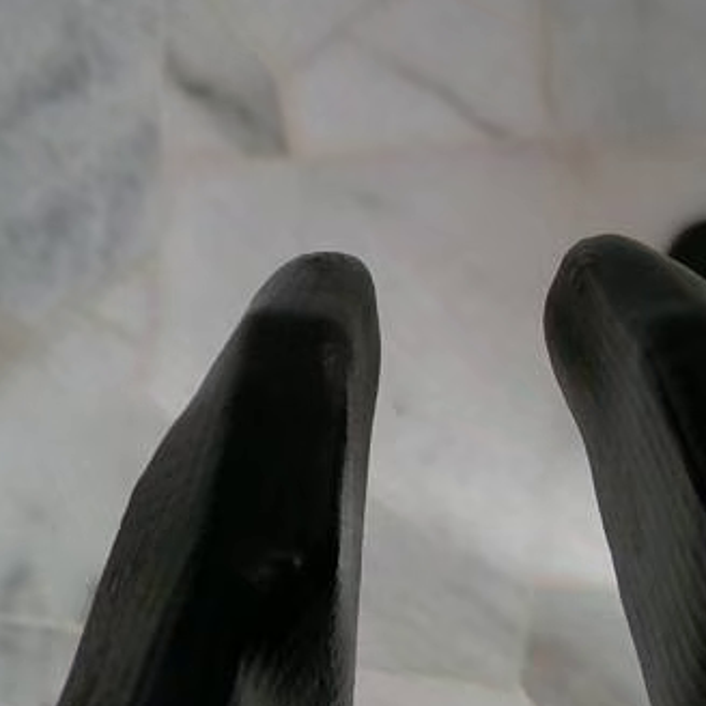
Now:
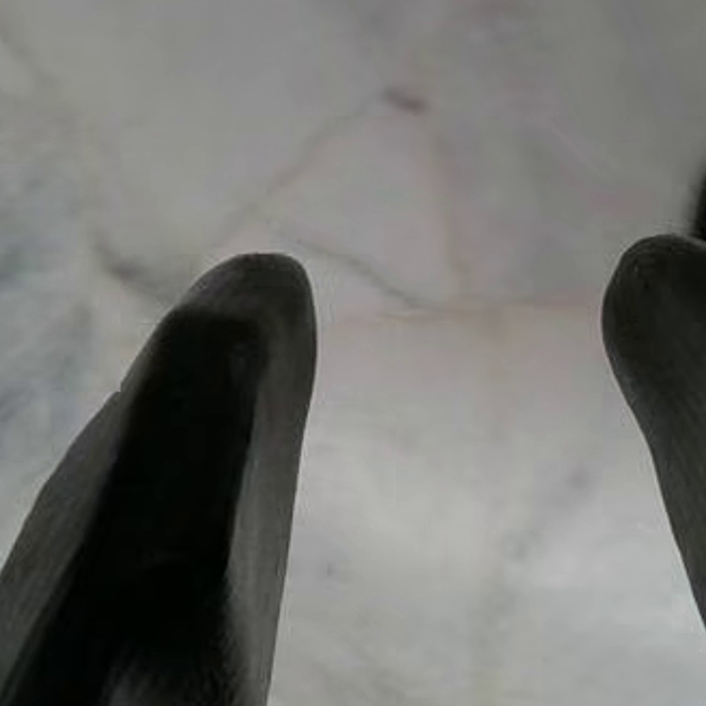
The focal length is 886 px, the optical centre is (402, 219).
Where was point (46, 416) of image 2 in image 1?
[102, 232]
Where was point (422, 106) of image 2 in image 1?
out of view
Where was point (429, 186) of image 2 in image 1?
[528, 17]
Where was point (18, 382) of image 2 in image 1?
[74, 195]
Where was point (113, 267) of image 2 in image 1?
[187, 84]
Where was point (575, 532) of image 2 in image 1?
hidden
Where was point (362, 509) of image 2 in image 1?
[427, 341]
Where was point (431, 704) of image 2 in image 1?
[479, 540]
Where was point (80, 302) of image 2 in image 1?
[149, 115]
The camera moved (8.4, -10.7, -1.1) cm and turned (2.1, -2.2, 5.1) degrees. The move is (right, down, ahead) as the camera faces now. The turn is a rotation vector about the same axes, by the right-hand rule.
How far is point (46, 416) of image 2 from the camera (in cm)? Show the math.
Same point in image 1: (102, 232)
Lens distortion: small
Without the rotation = (102, 232) rotated by (-2.1, 2.2, -5.1) degrees = (143, 289)
Disparity in y = 289 - 416 = -127 px
Pixels from centre = 289 - 219 = 70 px
Depth = (focal length * move down - pixels from centre * move ahead) / disparity = (886 * (-10.7) - 70 * (-1.1)) / (-127) = (-9480.2 - (-77)) / (-127) = -9403.2 / (-127) = 74.0 cm
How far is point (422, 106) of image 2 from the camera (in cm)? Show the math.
Same point in image 1: out of view, so can't triangulate
Depth by eye ≈ 65.6 cm
